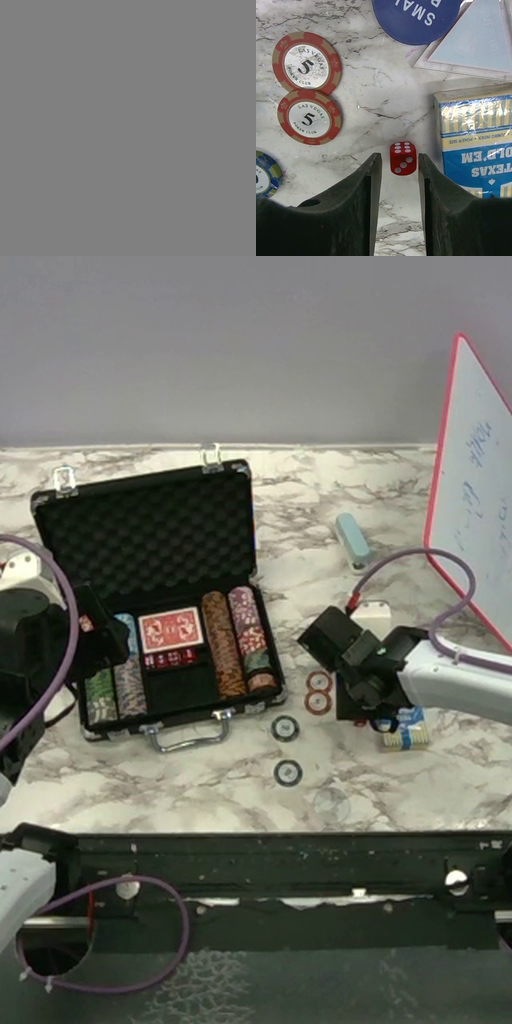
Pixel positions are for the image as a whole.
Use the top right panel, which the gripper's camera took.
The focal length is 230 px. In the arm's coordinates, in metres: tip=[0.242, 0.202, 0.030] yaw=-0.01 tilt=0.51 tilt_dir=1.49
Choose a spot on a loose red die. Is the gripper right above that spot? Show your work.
Loose red die: pixel (403, 159)
Going straight down, the gripper lands at: (401, 157)
Offset right in the image ≈ 0.002 m
Offset up in the image ≈ -0.002 m
Image right, in the arm's axes = (cos(yaw), sin(yaw)) = (cos(-0.01), sin(-0.01)) = (1.000, -0.010)
Image up, in the arm's axes = (-sin(yaw), cos(yaw)) = (0.010, 1.000)
Move = offset right × image right + offset up × image up = 0.002 × (1.000, -0.010) + (-0.002) × (0.010, 1.000) = (0.002, -0.002) m
Target = tip + move = (0.242, 0.202) + (0.002, -0.002) = (0.244, 0.200) m
Distance to move = √(0.002² + (-0.002)²) = 0.003 m
Lined up (within 0.02 m)? 0.003 < 0.02, so yes
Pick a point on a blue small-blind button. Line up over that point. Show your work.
Blue small-blind button: pixel (417, 13)
Going straight down, the gripper lands at: (401, 157)
Offset right in the image ≈ 0.011 m
Offset up in the image ≈ 0.085 m
Image right, in the arm's axes = (cos(yaw), sin(yaw)) = (cos(-0.01), sin(-0.01)) = (1.000, -0.010)
Image up, in the arm's axes = (-sin(yaw), cos(yaw)) = (0.010, 1.000)
Move = offset right × image right + offset up × image up = 0.011 × (1.000, -0.010) + 0.085 × (0.010, 1.000) = (0.012, 0.085) m
Target = tip + move = (0.242, 0.202) + (0.012, 0.085) = (0.254, 0.287) m
Distance to move = √(0.012² + 0.085²) = 0.086 m
Lined up before the move (within 0.02 m)? 0.086 ≥ 0.02, so no
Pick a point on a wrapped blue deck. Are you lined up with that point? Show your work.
Wrapped blue deck: pixel (491, 138)
Going straight down, the gripper lands at: (401, 157)
Offset right in the image ≈ 0.057 m
Offset up in the image ≈ 0.014 m
Image right, in the arm's axes = (cos(yaw), sin(yaw)) = (cos(-0.01), sin(-0.01)) = (1.000, -0.010)
Image up, in the arm's axes = (-sin(yaw), cos(yaw)) = (0.010, 1.000)
Move = offset right × image right + offset up × image up = 0.057 × (1.000, -0.010) + 0.014 × (0.010, 1.000) = (0.057, 0.013) m
Target = tip + move = (0.242, 0.202) + (0.057, 0.013) = (0.299, 0.215) m
Distance to move = √(0.057² + 0.013²) = 0.058 m
Lined up (within 0.02 m)? 0.058 ≥ 0.02, so no
